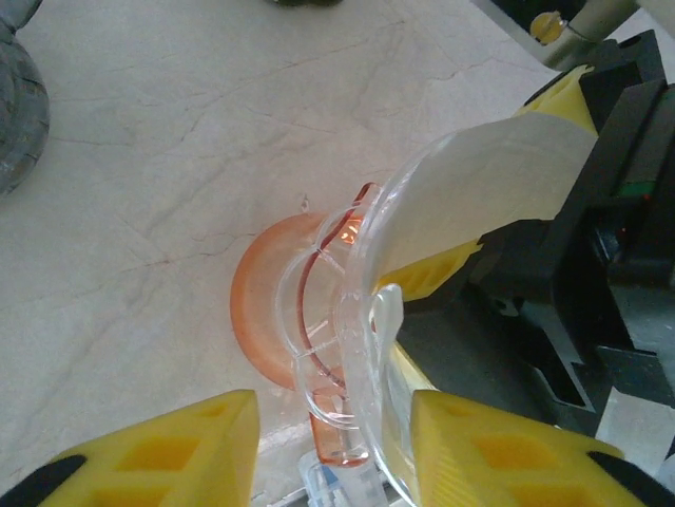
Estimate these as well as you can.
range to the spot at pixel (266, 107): 25.8 cm
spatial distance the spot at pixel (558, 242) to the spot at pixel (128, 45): 24.7 cm
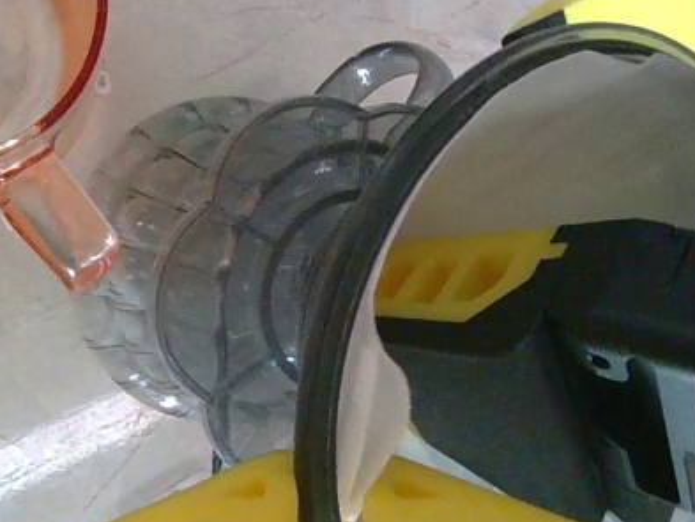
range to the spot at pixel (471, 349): 10.0 cm
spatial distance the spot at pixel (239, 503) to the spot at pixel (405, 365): 4.5 cm
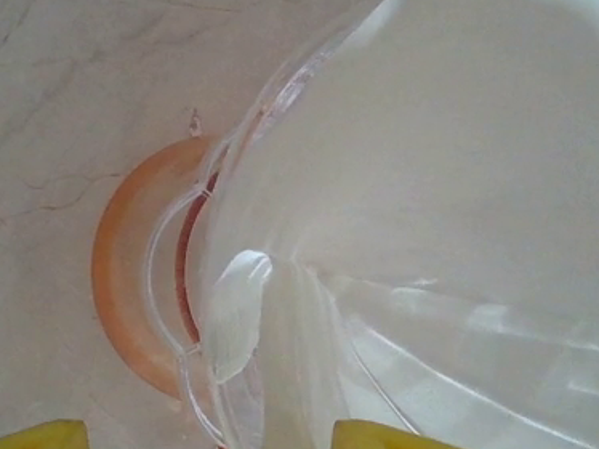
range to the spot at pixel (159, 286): 24.6 cm
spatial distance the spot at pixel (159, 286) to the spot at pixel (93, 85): 8.4 cm
